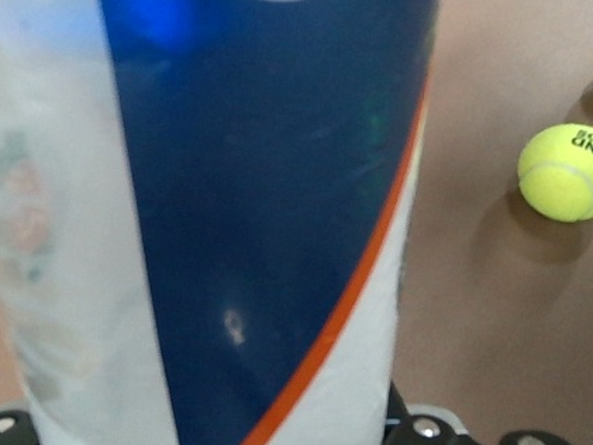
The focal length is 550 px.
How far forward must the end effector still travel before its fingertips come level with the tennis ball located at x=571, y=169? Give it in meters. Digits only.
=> 0.203
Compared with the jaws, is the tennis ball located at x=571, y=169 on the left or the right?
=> right
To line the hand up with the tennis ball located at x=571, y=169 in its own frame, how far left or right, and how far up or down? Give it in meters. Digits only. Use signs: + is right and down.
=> 0.210, -0.054
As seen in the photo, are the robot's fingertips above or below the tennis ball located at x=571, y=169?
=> below
